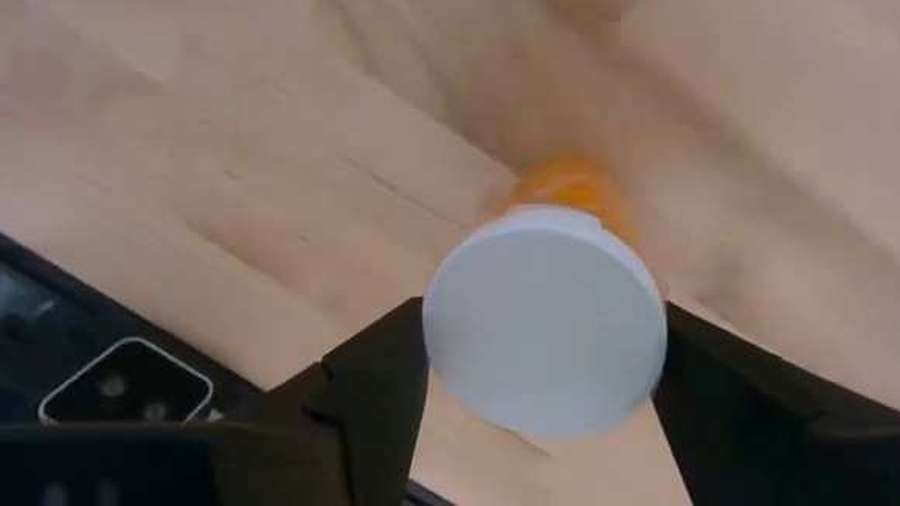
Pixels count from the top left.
Prompt: Quick check: width of the white cap at (546, 311)? Answer in a sentence.
Response: The physical width of the white cap at (546, 311) comes out to 4 cm.

Prompt: So how far away from us is the white cap at (546, 311) in this picture? Answer in a sentence.
Response: By my estimate, the white cap at (546, 311) is 8 cm from the camera.

